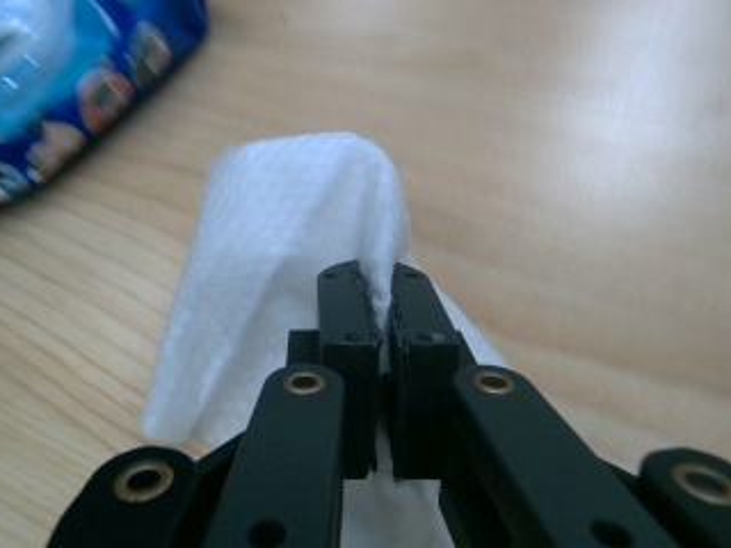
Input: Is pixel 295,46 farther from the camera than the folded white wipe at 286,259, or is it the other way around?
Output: pixel 295,46
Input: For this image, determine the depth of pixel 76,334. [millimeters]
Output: 124
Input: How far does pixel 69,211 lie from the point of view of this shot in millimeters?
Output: 149
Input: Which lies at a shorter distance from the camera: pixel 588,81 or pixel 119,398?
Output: pixel 119,398
